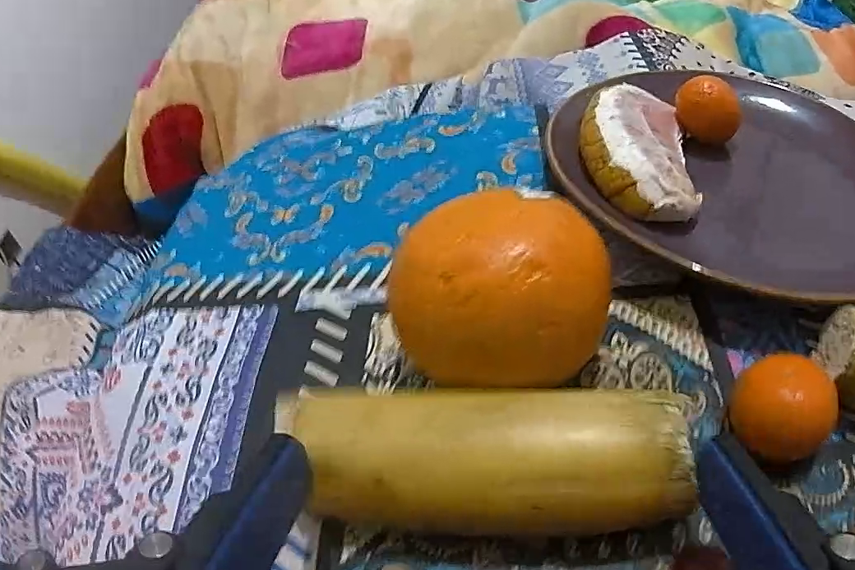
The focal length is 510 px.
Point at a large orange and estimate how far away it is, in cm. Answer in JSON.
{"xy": [499, 284], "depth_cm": 12.5}
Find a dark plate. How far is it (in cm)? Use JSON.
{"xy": [810, 213], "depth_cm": 20.4}
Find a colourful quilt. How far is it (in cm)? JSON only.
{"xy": [316, 24], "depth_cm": 46.6}
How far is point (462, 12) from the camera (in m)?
0.464
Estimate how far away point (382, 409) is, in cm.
12.4
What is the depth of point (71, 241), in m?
0.366
